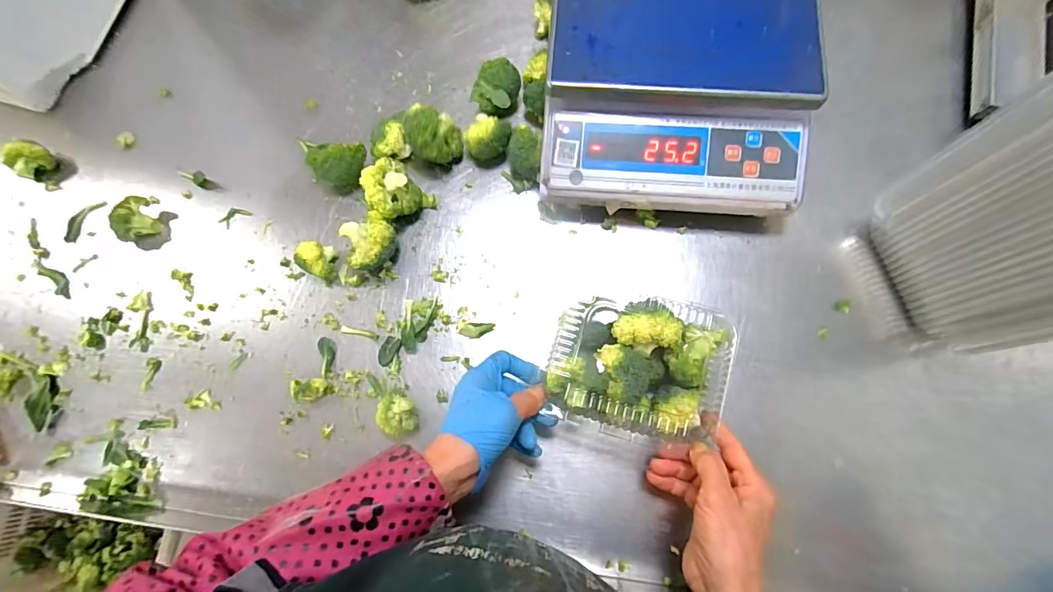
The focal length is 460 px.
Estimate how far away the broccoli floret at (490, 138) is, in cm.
55.3
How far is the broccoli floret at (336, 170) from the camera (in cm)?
55.0
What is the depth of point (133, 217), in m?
0.536
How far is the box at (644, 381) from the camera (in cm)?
43.8
